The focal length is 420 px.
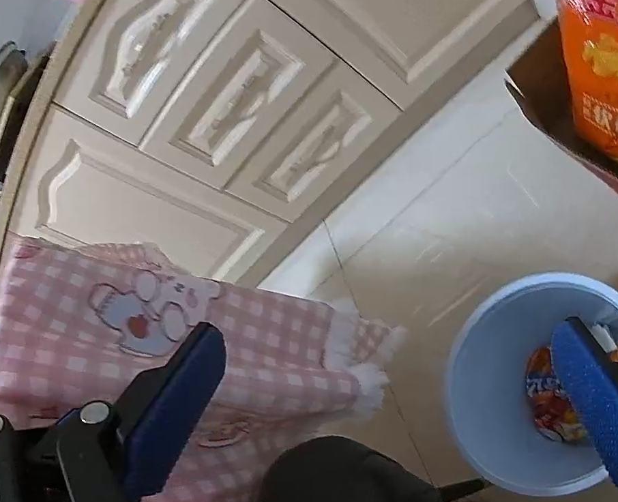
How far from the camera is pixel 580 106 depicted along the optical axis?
1.679 feet

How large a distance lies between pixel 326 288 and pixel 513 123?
591mm

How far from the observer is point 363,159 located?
0.994 meters

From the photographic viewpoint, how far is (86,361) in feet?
0.835

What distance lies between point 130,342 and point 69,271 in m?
0.080

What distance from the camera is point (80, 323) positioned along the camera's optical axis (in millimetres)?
296

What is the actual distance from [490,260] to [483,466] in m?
0.456

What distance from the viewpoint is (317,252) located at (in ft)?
3.682

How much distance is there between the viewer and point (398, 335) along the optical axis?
61.2 centimetres

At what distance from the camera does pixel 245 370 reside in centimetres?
32.6

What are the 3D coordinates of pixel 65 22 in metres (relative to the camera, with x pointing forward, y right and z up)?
(1.013, -0.800, 0.660)

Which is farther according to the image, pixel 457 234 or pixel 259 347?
pixel 457 234

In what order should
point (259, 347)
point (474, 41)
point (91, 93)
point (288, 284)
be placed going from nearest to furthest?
point (259, 347) < point (91, 93) < point (474, 41) < point (288, 284)

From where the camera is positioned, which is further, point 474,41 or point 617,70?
point 474,41

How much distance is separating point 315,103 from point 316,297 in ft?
1.579

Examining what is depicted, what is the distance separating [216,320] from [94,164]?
632mm

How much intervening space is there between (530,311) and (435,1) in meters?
0.631

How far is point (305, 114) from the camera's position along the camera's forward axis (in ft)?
2.834

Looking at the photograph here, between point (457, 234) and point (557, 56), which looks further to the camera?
point (457, 234)

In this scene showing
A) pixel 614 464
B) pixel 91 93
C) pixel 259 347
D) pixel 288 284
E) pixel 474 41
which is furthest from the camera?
pixel 288 284

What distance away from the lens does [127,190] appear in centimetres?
89.5

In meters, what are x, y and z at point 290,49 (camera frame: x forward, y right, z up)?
(0.742, -0.046, 0.381)

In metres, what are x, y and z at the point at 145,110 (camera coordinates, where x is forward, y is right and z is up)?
(0.767, -0.337, 0.266)
